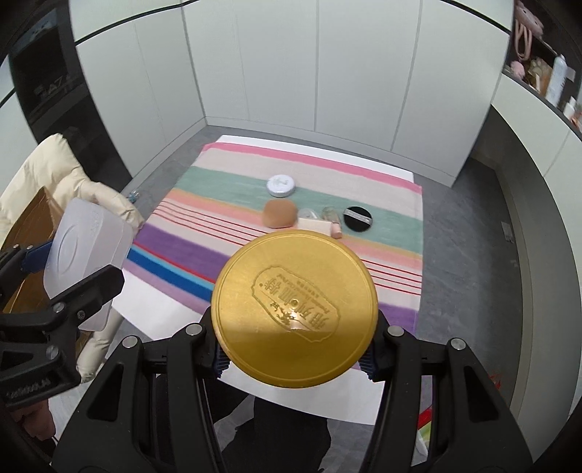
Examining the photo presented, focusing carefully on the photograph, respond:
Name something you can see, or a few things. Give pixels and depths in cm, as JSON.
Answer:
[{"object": "white table", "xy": [327, 400], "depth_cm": 24.4}, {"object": "gold lid", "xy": [295, 309], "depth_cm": 7.2}, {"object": "black round compact", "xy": [358, 219], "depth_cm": 40.2}, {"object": "striped cloth", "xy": [254, 171], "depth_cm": 50.7}, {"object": "brown puff", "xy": [279, 214], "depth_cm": 41.2}, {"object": "round white tin", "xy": [281, 185], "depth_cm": 45.3}]

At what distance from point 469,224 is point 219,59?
1.79 meters

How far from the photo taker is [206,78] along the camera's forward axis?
3.988 ft

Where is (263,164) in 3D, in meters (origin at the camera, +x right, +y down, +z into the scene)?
(-0.069, -0.157, 0.520)

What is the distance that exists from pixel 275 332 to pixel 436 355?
0.204 ft

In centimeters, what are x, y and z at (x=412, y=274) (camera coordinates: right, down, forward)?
(21.1, 7.8, 34.9)

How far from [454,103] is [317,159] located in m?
0.88

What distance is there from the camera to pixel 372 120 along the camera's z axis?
106.5cm

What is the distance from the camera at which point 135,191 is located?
116.8 cm

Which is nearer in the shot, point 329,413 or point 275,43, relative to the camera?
point 329,413

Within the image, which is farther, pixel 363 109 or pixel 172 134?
pixel 172 134

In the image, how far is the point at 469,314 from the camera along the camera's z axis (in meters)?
0.70

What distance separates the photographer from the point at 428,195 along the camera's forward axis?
3.580 ft

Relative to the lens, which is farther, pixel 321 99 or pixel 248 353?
pixel 321 99

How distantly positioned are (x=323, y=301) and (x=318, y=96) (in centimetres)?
127.4

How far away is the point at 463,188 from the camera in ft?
3.68

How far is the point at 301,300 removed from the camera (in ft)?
0.24

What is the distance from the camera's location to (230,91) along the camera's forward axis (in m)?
1.25
